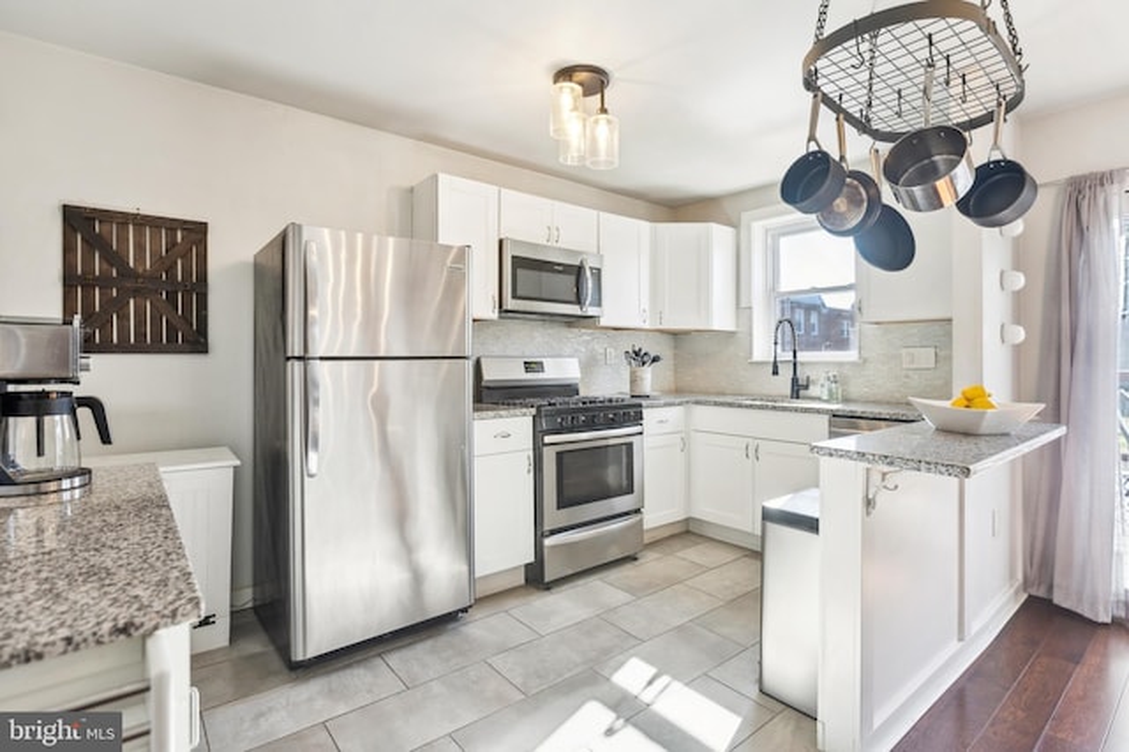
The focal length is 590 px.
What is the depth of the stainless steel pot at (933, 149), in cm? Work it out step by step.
Opposite edges: (928, 66), (928, 212)
Actual size ≈ 37.8 cm
Size in pixels = 212 - 66 = 146 px
Depth = focal length × actual size / size in pixels = 590 × 37.8 / 146 = 152.8 cm
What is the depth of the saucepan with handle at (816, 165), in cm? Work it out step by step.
Opposite edges: (820, 96), (782, 200)
Actual size ≈ 30.7 cm
Size in pixels = √((820 - 782)² + (200 - 96)²) = 111 px
Depth = focal length × actual size / size in pixels = 590 × 30.7 / 111 = 163.2 cm
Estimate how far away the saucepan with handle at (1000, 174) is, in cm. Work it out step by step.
Opposite edges: (1003, 105), (958, 212)
Actual size ≈ 33.3 cm
Size in pixels = √((1003 - 958)² + (212 - 105)²) = 116 px
Depth = focal length × actual size / size in pixels = 590 × 33.3 / 116 = 169.4 cm
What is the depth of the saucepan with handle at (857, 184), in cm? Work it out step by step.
Opposite edges: (843, 119), (821, 227)
Actual size ≈ 33.0 cm
Size in pixels = √((843 - 821)² + (227 - 119)²) = 110 px
Depth = focal length × actual size / size in pixels = 590 × 33.0 / 110 = 177.0 cm
